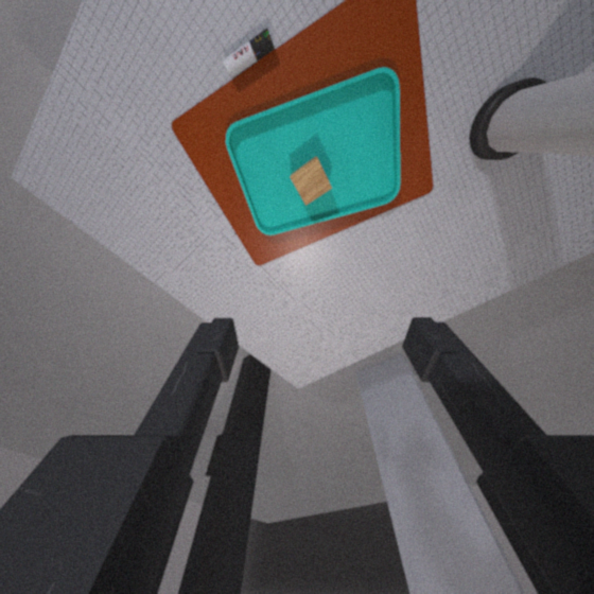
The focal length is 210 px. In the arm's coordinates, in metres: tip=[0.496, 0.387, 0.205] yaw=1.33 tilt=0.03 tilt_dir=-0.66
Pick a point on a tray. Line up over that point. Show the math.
Tray: pixel (330, 133)
Where the gripper would land: (306, 202)
Error right in the picture ≈ 0.034 m
Error up in the picture ≈ 0.088 m
Picture right, in the arm's axes = (cos(yaw), sin(yaw)) = (cos(1.33), sin(1.33)) = (0.238, 0.971)
Picture up, in the arm's axes = (-sin(yaw), cos(yaw)) = (-0.971, 0.238)
Move = error right × picture right + error up × picture up = 0.034 × (0.238, 0.971) + 0.088 × (-0.971, 0.238) = (-0.077, 0.054) m
Target = tip + move = (0.496, 0.387) + (-0.077, 0.054) = (0.419, 0.441) m
Distance to move = √((-0.077)² + 0.054²) = 0.094 m
Lined up before the move (within 0.02 m)? 0.094 ≥ 0.02, so no
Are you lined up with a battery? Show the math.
Battery: pixel (248, 53)
Where the gripper would land: (306, 202)
Error right in the picture ≈ -0.075 m
Error up in the picture ≈ 0.166 m
Picture right, in the arm's axes = (cos(yaw), sin(yaw)) = (cos(1.33), sin(1.33)) = (0.238, 0.971)
Picture up, in the arm's axes = (-sin(yaw), cos(yaw)) = (-0.971, 0.238)
Move = error right × picture right + error up × picture up = -0.075 × (0.238, 0.971) + 0.166 × (-0.971, 0.238) = (-0.179, -0.033) m
Target = tip + move = (0.496, 0.387) + (-0.179, -0.033) = (0.317, 0.354) m
Distance to move = √((-0.179)² + (-0.033)²) = 0.182 m
Lined up (within 0.02 m)? 0.182 ≥ 0.02, so no
